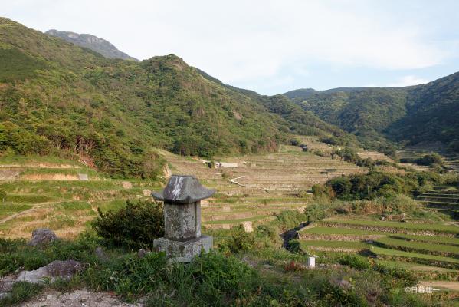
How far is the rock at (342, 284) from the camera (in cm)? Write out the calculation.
Edges: (330, 279), (352, 287)
Real size: about 33.7 cm
Size in pixels = sqrt((352 - 330)^2 + (287 - 279)^2) = 23 px
Focal length: about 290 px
Depth = focal length * real size / size in pixels = 290 * 33.7 / 23 = 424.9 cm
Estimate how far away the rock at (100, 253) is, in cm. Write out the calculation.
Edges: (100, 246), (101, 259)
Real size: about 26.2 cm
Size in pixels = sqrt((101 - 100)^2 + (259 - 246)^2) = 13 px
Depth = focal length * real size / size in pixels = 290 * 26.2 / 13 = 584.5 cm
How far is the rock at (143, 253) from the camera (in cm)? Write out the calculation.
Edges: (137, 253), (150, 251)
Real size: about 22.5 cm
Size in pixels = sqrt((150 - 137)^2 + (253 - 251)^2) = 13 px
Depth = focal length * real size / size in pixels = 290 * 22.5 / 13 = 501.9 cm
